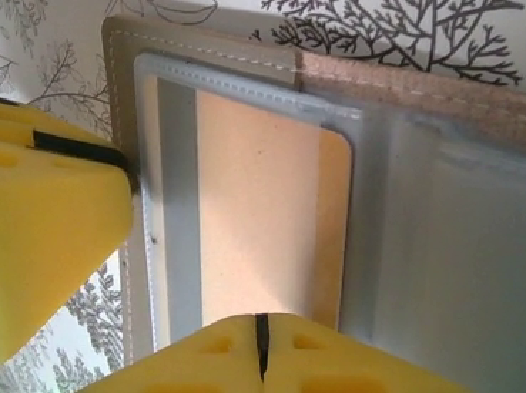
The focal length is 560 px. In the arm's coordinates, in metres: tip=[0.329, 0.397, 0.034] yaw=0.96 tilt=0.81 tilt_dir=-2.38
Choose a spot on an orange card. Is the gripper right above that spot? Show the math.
Orange card: at (266, 203)
Going straight down, the gripper lands at: (310, 310)
Error right in the image ≈ -0.011 m
Error up in the image ≈ 0.018 m
Image right, in the arm's axes = (cos(yaw), sin(yaw)) = (cos(0.96), sin(0.96)) = (0.574, 0.819)
Image up, in the arm's axes = (-sin(yaw), cos(yaw)) = (-0.819, 0.574)
Move = error right × image right + error up × image up = -0.011 × (0.574, 0.819) + 0.018 × (-0.819, 0.574) = (-0.021, 0.001) m
Target = tip + move = (0.329, 0.397) + (-0.021, 0.001) = (0.308, 0.398) m
Length of the move = √((-0.021)² + 0.001²) = 0.021 m
Lined up (within 0.02 m)? 0.021 ≥ 0.02, so no
